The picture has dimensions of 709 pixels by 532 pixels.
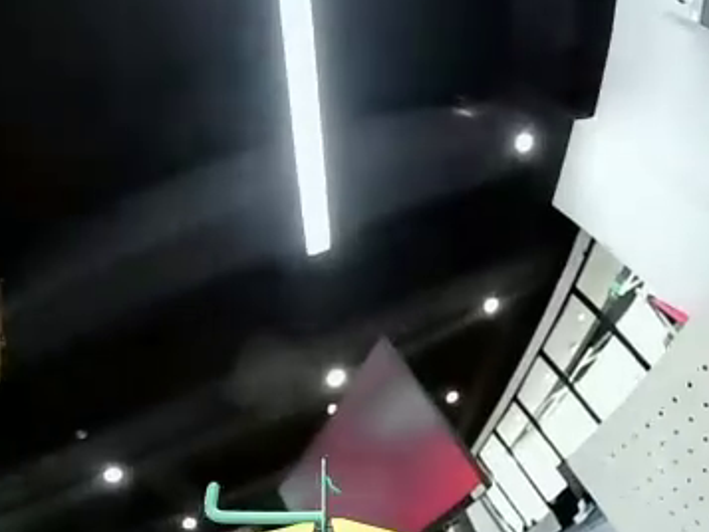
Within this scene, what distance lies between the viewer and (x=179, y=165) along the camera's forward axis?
1.857 m

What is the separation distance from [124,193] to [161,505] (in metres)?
3.057

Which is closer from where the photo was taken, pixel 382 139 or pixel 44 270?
pixel 44 270

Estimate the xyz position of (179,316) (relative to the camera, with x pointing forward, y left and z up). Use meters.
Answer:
(2.309, 1.025, -0.279)

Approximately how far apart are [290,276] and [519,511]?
5575 millimetres

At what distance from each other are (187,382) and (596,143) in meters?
3.259

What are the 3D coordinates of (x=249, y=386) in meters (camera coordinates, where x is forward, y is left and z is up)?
(2.913, 0.769, -0.871)

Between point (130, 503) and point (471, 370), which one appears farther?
point (471, 370)

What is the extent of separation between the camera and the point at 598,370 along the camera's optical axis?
376.7 centimetres

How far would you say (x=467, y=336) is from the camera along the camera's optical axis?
3.926 metres

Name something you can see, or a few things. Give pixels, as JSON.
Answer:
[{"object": "hook assembly", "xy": [263, 517]}]

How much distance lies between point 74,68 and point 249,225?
1244mm

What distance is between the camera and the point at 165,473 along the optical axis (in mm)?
2984

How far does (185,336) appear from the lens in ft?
7.901

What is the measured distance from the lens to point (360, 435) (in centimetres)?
82.3

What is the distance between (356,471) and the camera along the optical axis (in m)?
0.819

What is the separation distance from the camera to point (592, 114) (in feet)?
8.203

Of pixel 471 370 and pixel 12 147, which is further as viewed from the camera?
pixel 471 370
